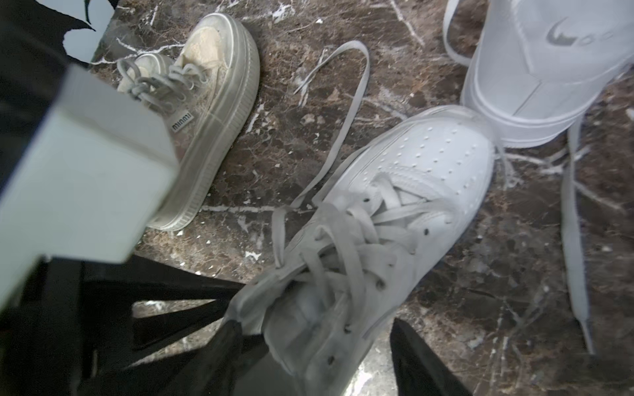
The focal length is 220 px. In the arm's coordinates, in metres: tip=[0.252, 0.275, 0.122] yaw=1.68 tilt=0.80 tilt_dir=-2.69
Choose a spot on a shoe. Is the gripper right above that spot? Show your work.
Shoe: at (394, 205)
Going straight down, the gripper lands at: (320, 326)
Error right in the picture ≈ 0.036 m
Error up in the picture ≈ 0.057 m
Picture right, in the arm's axes = (cos(yaw), sin(yaw)) = (cos(1.68), sin(1.68)) = (-0.109, 0.994)
Picture up, in the arm's axes = (-sin(yaw), cos(yaw)) = (-0.994, -0.109)
Move = error right × picture right + error up × picture up = 0.036 × (-0.109, 0.994) + 0.057 × (-0.994, -0.109) = (-0.061, 0.030) m
New position = tip + move = (0.252, 0.275) + (-0.061, 0.030) = (0.191, 0.305) m
Length of the move = √((-0.061)² + 0.030²) = 0.068 m
Lined up (within 0.02 m)? 0.068 ≥ 0.02, so no
